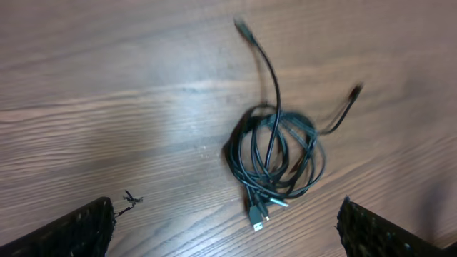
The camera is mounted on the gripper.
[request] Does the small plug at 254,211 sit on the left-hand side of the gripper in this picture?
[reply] no
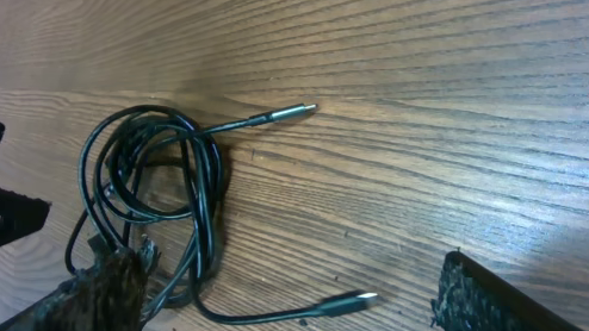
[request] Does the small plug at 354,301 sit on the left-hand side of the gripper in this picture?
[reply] no
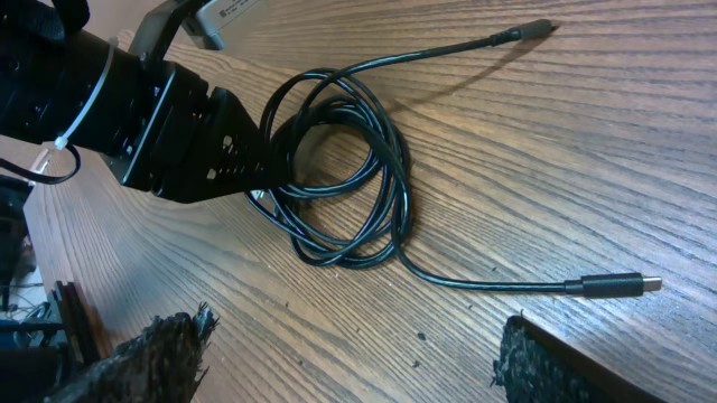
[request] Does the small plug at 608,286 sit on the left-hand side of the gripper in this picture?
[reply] no
